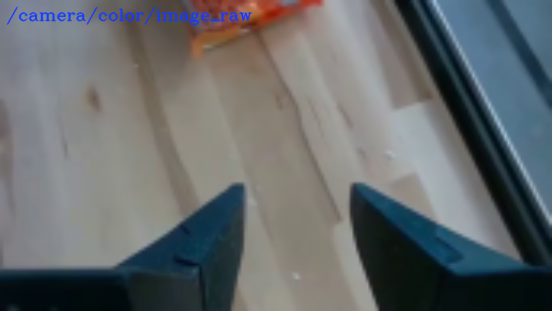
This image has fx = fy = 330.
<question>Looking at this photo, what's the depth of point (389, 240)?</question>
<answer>8.1 centimetres</answer>
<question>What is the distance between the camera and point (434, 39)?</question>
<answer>29.0 centimetres</answer>
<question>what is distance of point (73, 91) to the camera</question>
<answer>25.2 centimetres</answer>
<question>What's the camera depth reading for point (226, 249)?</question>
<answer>7.6 centimetres</answer>
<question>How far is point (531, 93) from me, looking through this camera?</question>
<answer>30.0 centimetres</answer>
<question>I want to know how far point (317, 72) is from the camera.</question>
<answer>28.2 centimetres</answer>
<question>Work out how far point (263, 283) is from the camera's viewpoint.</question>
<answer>23.7 centimetres</answer>
